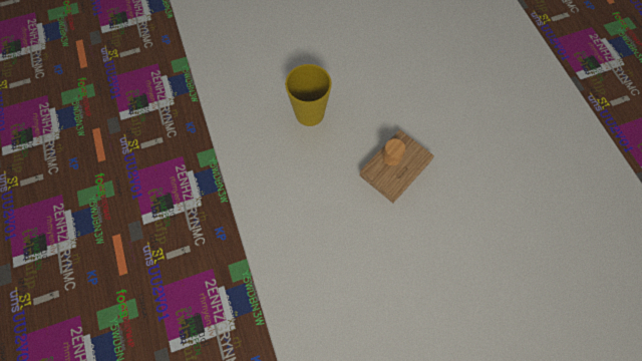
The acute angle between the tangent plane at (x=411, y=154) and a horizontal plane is 0 degrees.
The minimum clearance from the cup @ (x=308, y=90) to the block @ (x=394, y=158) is 104 millimeters.
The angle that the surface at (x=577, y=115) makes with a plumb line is 90 degrees.
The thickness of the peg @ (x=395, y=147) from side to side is 29 millimeters.
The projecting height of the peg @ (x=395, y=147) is 32 millimeters.
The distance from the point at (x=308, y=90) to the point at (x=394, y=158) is 180 millimeters.
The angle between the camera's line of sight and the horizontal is 69 degrees.
